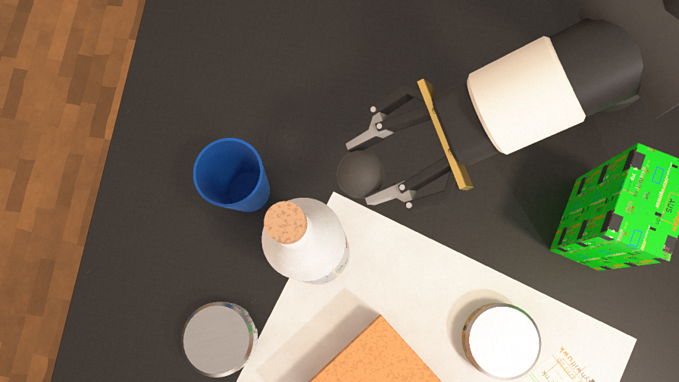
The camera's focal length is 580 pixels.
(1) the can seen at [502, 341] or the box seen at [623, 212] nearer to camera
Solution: box
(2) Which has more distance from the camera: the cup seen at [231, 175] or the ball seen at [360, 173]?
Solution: cup
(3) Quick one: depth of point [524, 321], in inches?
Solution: 25.8
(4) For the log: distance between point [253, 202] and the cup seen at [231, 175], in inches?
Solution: 3.1
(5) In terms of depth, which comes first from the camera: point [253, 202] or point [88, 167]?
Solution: point [253, 202]
